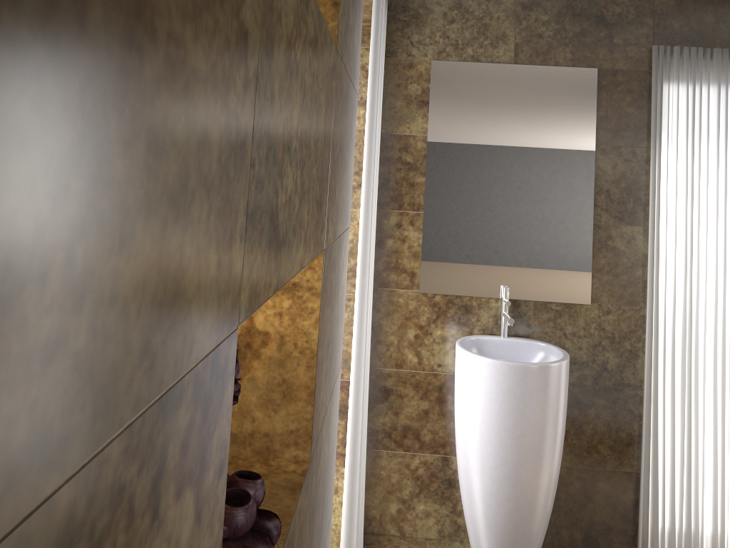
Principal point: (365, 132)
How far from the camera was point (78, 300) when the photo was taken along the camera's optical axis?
239 millimetres

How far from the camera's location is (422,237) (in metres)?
2.83

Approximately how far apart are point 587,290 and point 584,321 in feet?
0.46

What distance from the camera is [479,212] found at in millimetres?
2824

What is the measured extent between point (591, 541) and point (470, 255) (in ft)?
4.37

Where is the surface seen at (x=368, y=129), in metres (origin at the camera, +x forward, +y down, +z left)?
(1.83, -0.01, -0.01)

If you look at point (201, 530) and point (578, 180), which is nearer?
point (201, 530)

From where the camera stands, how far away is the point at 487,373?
2377 mm

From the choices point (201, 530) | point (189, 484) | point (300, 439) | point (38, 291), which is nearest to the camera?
point (38, 291)

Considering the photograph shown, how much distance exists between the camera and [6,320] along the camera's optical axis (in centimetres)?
19

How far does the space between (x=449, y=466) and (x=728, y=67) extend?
2191 millimetres

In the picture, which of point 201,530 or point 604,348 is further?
point 604,348

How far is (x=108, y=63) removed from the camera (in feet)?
0.83

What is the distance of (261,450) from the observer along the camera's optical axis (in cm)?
105

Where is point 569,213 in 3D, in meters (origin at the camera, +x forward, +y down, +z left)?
(2.80, 0.37, -0.93)

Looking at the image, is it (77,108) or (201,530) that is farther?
(201,530)

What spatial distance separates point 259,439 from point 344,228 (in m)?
0.54

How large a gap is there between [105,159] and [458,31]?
9.04ft

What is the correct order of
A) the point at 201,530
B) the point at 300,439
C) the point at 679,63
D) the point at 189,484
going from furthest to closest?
the point at 679,63 > the point at 300,439 > the point at 201,530 > the point at 189,484

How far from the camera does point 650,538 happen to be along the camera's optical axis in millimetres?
2627

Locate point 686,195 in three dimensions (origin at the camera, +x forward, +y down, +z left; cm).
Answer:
(275, 28, -143)

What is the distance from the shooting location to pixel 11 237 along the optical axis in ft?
0.64

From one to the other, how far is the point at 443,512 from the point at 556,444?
0.71 metres
